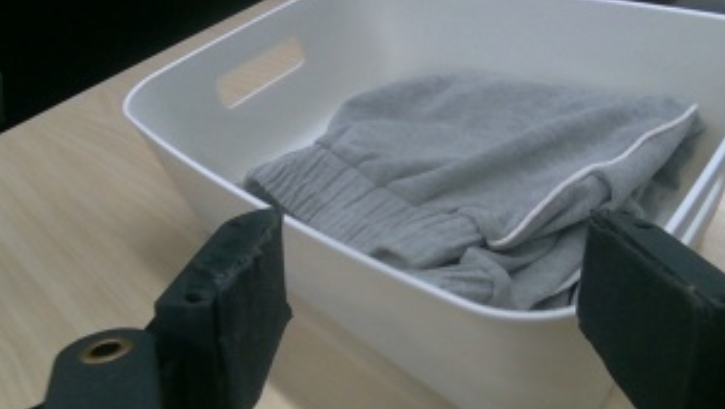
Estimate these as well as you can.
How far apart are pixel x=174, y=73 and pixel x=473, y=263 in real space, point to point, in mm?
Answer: 207
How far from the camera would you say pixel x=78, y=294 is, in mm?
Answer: 319
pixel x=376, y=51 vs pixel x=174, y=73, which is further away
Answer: pixel x=376, y=51
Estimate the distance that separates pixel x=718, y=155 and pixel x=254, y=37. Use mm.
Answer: 270
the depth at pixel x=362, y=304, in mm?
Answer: 201
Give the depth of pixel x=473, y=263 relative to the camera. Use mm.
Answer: 215
